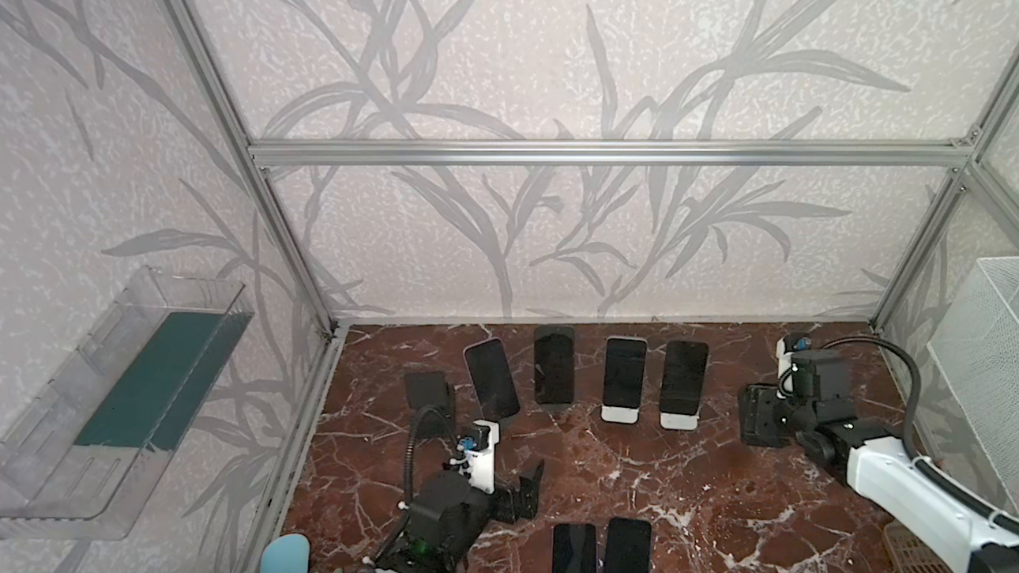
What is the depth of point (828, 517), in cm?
94.7
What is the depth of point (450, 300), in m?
1.260
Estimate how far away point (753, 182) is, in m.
1.050
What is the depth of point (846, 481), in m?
0.647
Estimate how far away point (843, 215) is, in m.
1.102
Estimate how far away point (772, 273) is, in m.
1.213
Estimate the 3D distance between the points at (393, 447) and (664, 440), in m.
0.494
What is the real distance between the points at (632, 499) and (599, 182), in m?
0.564
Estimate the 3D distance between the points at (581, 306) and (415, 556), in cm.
70.5
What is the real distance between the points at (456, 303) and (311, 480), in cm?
46.6
